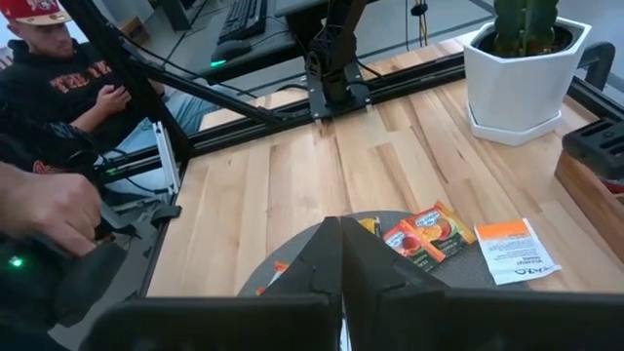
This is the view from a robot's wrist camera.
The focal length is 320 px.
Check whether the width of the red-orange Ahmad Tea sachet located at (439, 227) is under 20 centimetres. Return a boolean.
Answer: true
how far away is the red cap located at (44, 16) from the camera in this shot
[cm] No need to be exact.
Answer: 100 centimetres, roughly.
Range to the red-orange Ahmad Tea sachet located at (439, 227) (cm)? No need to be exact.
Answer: Looks like 41 centimetres.
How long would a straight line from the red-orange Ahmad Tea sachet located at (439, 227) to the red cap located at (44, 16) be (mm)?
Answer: That's roughly 1302 millimetres.
